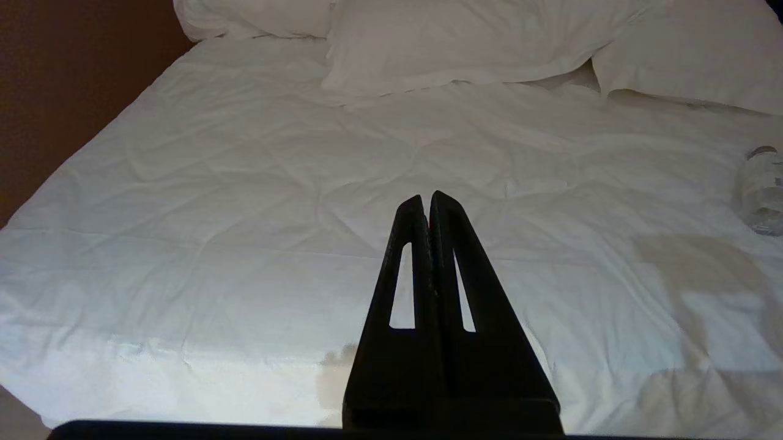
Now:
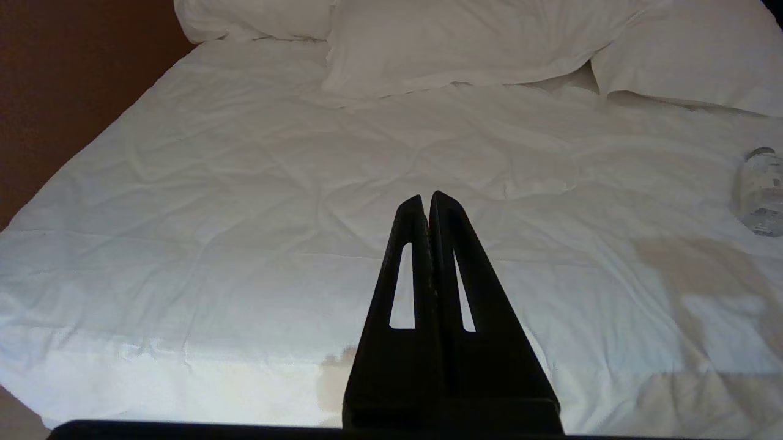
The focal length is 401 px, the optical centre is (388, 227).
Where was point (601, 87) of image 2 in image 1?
[602, 85]
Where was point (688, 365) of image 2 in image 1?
[689, 364]
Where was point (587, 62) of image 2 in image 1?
[588, 60]
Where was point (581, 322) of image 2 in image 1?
[582, 321]
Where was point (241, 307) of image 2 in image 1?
[241, 306]
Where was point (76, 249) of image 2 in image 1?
[75, 248]
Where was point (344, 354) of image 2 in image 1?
[343, 353]
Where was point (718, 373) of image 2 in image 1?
[719, 372]
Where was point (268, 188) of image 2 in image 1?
[268, 187]
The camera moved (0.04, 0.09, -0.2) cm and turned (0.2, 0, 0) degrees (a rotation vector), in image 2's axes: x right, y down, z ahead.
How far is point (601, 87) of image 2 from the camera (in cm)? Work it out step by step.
Match in image 1: (602, 85)
Lens distortion: small
With the camera's turn undone = (602, 85) rotated by (-0.2, 0, 0) degrees = (602, 87)
Disparity in x = 602 - 601 = 1 px, too small to triangulate
Estimated depth: about 84.3 cm
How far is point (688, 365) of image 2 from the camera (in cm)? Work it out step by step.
Match in image 1: (689, 364)
Lens distortion: small
With the camera's turn undone = (689, 364) rotated by (-0.2, 0, 0) degrees = (689, 366)
Disparity in x = 689 - 688 = 1 px, too small to triangulate
Estimated depth: about 46.3 cm
